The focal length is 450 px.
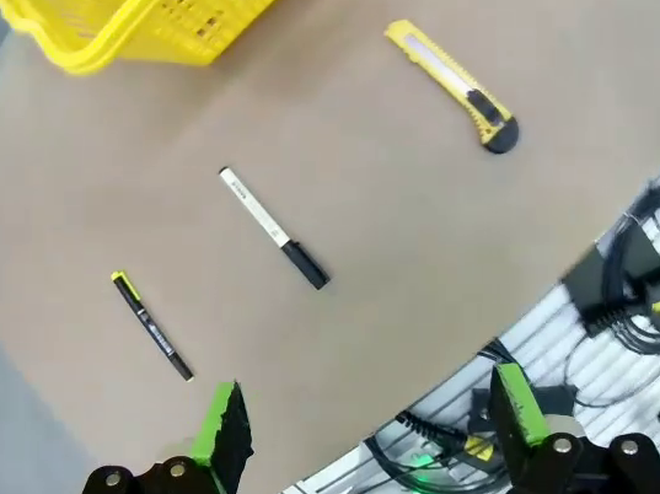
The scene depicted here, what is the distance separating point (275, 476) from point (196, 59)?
416mm

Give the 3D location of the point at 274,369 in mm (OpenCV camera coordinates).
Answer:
(-53, 117, 413)

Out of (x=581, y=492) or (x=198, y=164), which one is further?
(x=198, y=164)

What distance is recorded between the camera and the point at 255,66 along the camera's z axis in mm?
372

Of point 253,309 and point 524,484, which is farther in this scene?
point 253,309

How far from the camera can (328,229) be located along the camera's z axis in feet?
1.268

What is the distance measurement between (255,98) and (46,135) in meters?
0.247

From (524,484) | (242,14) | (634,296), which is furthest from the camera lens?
(634,296)

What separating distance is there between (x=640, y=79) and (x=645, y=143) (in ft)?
0.205

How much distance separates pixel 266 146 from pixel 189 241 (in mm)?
114

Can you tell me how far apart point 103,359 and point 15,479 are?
87.85 inches

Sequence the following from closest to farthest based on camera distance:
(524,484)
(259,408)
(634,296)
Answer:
(524,484) < (259,408) < (634,296)

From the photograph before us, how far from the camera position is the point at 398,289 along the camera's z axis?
1.269ft

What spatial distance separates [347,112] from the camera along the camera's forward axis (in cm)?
36.9

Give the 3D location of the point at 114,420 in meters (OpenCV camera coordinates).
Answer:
(-0.253, 0.203, 0.453)

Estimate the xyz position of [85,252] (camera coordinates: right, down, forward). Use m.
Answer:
(-0.259, 0.005, 0.423)

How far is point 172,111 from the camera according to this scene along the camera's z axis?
1.271 ft

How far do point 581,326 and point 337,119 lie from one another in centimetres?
41.0

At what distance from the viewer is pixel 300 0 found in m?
0.358

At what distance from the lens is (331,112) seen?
0.371 m

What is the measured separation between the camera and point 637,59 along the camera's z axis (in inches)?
12.81

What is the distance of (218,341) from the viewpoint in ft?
1.367

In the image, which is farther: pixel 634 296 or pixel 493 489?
pixel 493 489
